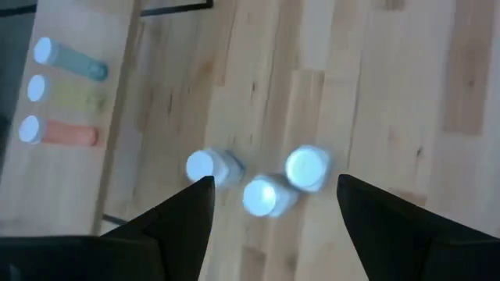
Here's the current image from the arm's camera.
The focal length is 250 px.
<question>Taking the top-left corner as the origin, which would have the maximum y pixel coordinate, the white-capped orange bottle @ (39, 129) or the white bottle @ (269, 197)?</question>
<answer>the white bottle</answer>
<question>If a vertical line swept across the image from left to right, which would it hit last: the white bottle @ (269, 197) or the white-capped orange bottle @ (39, 129)?</question>
<answer>the white bottle</answer>
<question>After mirroring the image horizontally, which of the two has the smaller x coordinate, the white bottle @ (269, 197) or the white-capped orange bottle @ (39, 129)?</question>
<answer>the white bottle</answer>
